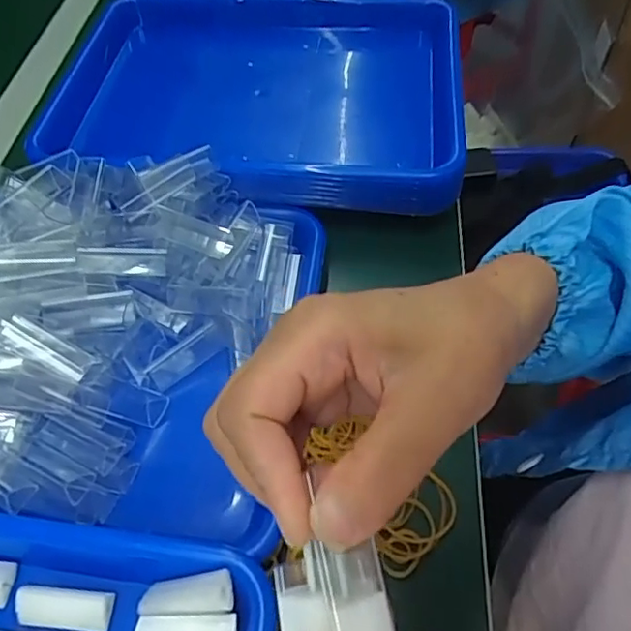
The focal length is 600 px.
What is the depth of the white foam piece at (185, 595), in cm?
28.5
